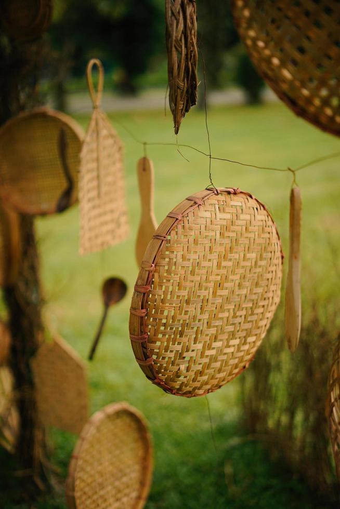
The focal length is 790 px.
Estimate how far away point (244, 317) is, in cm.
125.8
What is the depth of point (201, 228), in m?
1.186
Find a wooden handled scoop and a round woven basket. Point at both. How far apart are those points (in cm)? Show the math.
Wooden handled scoop: at (293, 273), depth ≈ 127.9 cm
Round woven basket: at (206, 292), depth ≈ 119.8 cm
Gap in the image plane ≈ 14.9 cm
Depth gap = 127.9 - 119.8 = 8.1 cm
Distance = √(gap in the image plane² + depth gap²) = √(14.9² + 8.1²) = 17.0 cm
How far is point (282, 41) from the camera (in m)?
1.210
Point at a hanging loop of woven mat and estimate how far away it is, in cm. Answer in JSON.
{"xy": [101, 177], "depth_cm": 157.8}
